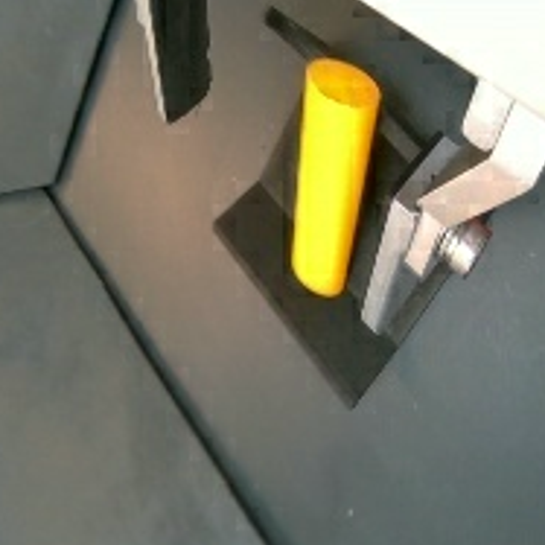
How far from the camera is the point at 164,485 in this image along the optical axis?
1.095 ft

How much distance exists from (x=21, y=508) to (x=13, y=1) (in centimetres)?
29.0

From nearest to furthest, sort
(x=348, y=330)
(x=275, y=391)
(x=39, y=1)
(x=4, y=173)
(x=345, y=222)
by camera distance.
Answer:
(x=345, y=222) → (x=348, y=330) → (x=275, y=391) → (x=39, y=1) → (x=4, y=173)

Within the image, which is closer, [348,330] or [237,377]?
[348,330]

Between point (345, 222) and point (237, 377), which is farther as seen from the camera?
point (237, 377)

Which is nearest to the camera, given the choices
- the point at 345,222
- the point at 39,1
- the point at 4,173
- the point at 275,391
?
the point at 345,222

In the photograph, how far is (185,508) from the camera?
32.9cm

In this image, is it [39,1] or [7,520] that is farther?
[39,1]

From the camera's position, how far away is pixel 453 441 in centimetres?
26.4

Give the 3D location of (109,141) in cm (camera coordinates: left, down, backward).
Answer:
(13.7, -8.3, -37.6)

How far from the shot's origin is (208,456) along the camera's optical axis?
344mm

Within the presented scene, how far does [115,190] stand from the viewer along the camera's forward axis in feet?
1.241

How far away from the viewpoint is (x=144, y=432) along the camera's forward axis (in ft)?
1.134

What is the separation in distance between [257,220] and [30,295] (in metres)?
0.223

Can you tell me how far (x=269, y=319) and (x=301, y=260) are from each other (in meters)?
0.065

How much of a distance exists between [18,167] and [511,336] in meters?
0.399

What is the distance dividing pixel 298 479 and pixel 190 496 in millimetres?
81

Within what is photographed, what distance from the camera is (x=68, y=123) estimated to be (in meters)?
0.387

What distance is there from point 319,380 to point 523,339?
0.120 m

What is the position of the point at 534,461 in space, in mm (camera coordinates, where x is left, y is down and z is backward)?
(-138, 75, -245)

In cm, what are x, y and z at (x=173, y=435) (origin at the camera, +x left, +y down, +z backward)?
(7.6, 9.4, -34.6)

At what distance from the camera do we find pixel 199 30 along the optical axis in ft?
0.502

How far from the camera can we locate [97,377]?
35.9cm
